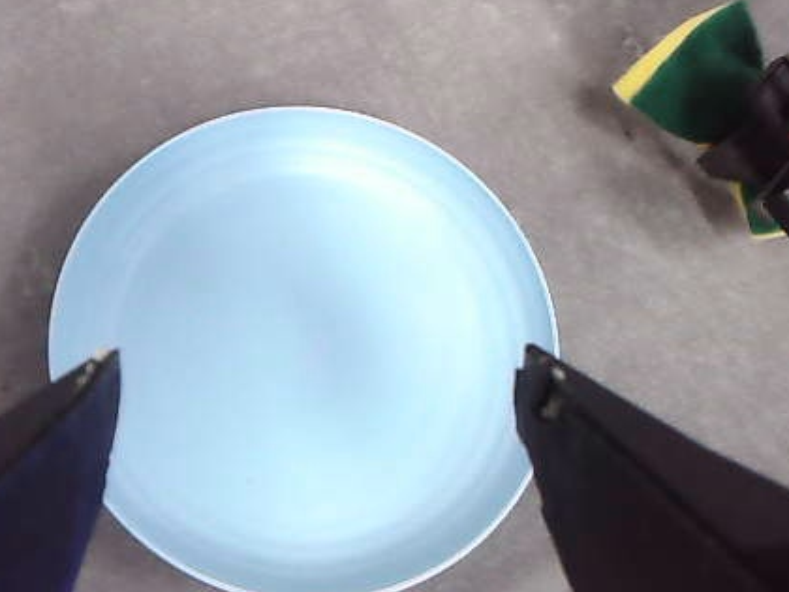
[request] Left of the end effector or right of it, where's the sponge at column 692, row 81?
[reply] right
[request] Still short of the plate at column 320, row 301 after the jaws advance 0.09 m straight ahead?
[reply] Yes
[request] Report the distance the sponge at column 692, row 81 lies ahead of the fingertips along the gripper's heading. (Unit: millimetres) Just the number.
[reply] 261
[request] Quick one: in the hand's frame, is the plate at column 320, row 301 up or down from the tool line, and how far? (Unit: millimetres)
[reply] down: 95
